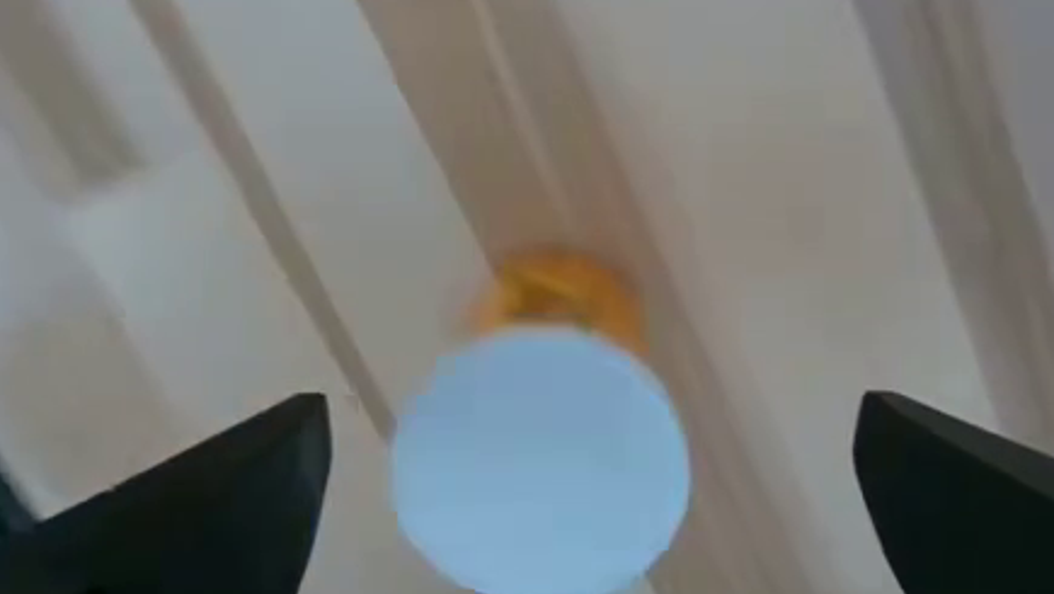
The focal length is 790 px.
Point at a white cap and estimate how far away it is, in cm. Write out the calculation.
Location: (543, 464)
Edges: (393, 466), (686, 466)
Size in the image = 686 - 393 = 293 px
True size ≈ 4.5 cm
Depth = focal length · true size / size in the image = 790 · 4.5 / 293 = 12.1 cm
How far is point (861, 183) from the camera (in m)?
0.165
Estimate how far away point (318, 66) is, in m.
0.169
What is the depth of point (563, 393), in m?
0.116
